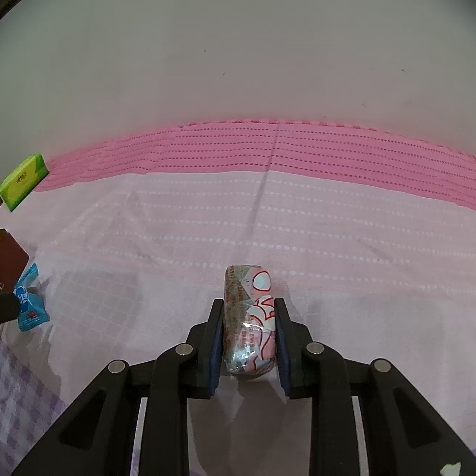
How wide does the snack seen at (249, 322) measure? Tell me briefly.
Answer:
I'd estimate 23 mm.
What's the range from the camera to the snack seen at (249, 322)? Tell me briefly.
Answer:
Around 94 mm.
